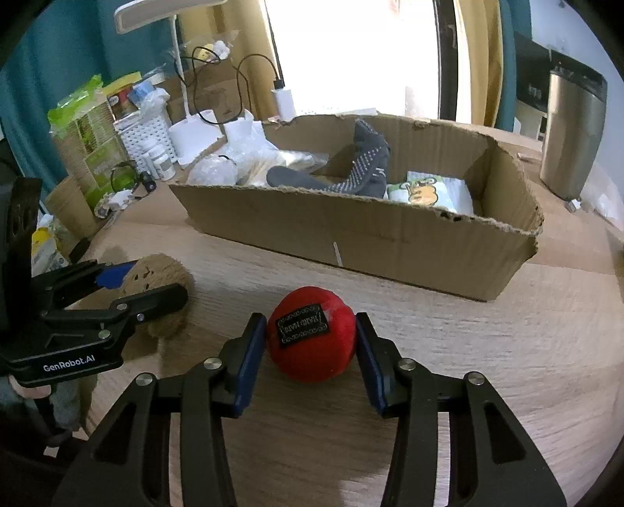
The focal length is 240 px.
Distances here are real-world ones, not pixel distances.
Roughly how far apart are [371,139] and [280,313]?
0.148 metres

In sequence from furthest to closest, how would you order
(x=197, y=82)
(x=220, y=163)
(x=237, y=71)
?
(x=237, y=71) → (x=197, y=82) → (x=220, y=163)

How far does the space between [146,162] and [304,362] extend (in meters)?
0.433

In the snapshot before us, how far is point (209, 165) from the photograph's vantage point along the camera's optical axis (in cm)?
17.4

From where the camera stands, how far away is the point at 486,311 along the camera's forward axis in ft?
0.397

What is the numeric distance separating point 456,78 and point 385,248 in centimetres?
123.6

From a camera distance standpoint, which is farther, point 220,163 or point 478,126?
point 478,126

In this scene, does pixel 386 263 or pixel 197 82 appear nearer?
pixel 386 263

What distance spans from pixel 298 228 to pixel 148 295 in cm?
10.5

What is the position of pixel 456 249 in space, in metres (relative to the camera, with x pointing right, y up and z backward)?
(0.073, 0.003, -0.102)

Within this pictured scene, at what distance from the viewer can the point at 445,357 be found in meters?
0.111

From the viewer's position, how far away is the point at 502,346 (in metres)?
0.103

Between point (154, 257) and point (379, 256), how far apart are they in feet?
0.528

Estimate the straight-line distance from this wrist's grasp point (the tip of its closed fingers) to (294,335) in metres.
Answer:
0.027

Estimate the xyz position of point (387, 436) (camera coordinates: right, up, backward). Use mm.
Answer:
(40, -91, -90)

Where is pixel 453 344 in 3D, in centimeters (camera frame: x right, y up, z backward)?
(8.5, -5.2, -11.5)

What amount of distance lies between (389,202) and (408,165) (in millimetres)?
130

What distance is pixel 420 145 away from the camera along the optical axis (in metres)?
0.181

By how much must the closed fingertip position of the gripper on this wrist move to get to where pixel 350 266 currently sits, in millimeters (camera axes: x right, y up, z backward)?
(27, 29, -29)

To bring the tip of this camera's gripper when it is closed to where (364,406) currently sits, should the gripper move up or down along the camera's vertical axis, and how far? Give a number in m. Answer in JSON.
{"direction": "down", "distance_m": 0.042}

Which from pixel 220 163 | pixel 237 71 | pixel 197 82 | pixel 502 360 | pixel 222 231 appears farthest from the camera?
pixel 237 71

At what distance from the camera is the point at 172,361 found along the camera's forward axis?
13.8 cm

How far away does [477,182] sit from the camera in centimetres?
17.2

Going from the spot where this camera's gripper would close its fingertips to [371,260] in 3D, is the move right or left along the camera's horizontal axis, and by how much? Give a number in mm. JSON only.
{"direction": "right", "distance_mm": 37}

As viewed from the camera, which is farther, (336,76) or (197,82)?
(336,76)

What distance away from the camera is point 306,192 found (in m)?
0.115

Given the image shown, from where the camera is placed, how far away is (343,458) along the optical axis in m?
0.087
